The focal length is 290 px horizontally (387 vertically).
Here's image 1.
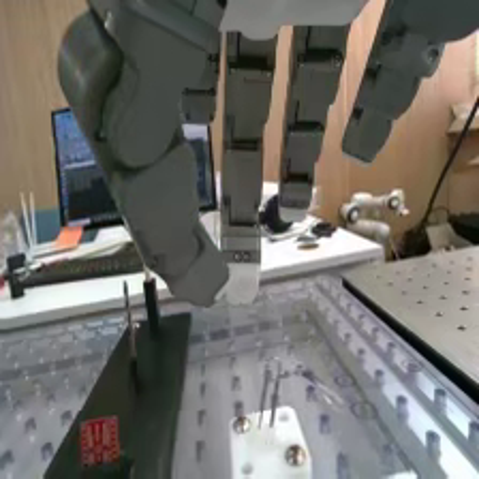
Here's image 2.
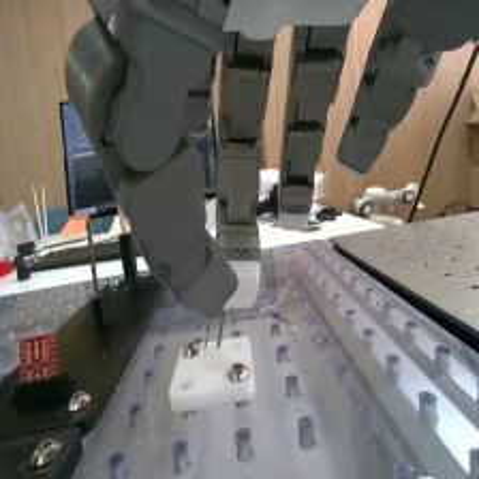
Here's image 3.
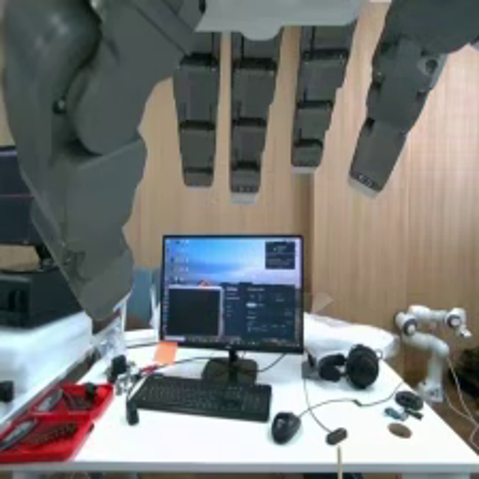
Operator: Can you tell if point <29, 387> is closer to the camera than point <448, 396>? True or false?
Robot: True.
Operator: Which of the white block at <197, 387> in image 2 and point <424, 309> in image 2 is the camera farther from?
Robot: point <424, 309> in image 2
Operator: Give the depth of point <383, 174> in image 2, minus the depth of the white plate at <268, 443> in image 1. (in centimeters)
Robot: 258.2
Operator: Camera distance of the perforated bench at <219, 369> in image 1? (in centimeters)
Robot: 23.4
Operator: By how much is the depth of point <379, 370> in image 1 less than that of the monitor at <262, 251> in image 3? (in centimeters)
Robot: 88.1
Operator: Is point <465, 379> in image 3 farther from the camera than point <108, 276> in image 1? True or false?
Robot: True.
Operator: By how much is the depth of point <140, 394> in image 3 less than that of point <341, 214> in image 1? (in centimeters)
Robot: 160.7
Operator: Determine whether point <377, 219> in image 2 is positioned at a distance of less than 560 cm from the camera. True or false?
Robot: True.
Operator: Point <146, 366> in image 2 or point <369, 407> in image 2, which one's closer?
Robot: point <369, 407> in image 2
